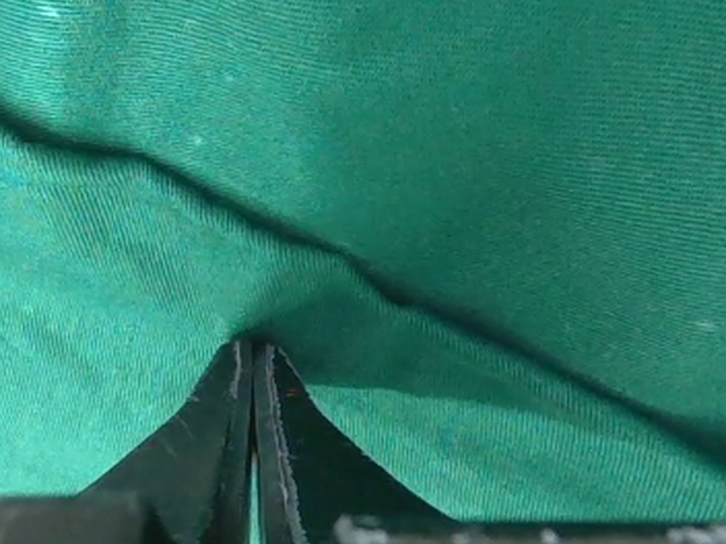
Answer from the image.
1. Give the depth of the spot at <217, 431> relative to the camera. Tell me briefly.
The camera is separated from the spot at <217, 431> by 9.8 centimeters.
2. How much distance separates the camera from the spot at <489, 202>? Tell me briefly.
The distance between the lens and the spot at <489, 202> is 10.8 centimeters.
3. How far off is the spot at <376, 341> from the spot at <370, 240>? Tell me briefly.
Straight-line distance, the spot at <370, 240> to the spot at <376, 341>: 2.1 centimeters.
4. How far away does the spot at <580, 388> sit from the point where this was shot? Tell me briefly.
The spot at <580, 388> sits 13.0 centimeters from the camera.
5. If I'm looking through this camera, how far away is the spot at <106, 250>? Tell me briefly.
Along the camera's viewing axis, the spot at <106, 250> is 12.5 centimeters out.
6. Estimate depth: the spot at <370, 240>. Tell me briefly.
Seen from the camera, the spot at <370, 240> lies at a depth of 11.8 centimeters.
